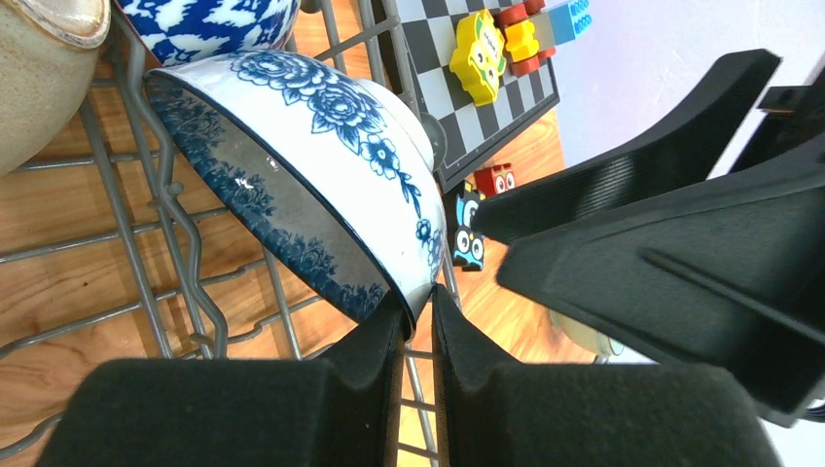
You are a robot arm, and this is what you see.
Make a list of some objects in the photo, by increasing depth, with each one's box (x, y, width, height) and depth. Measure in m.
beige ceramic cup: [0, 0, 110, 176]; 0.080 m
yellow toy block: [448, 10, 59, 96]; 0.334 m
checkered board: [395, 0, 164, 191]; 0.359 m
yellow toy block: [505, 19, 34, 43]; 0.392 m
red toy block: [510, 55, 31, 22]; 0.412 m

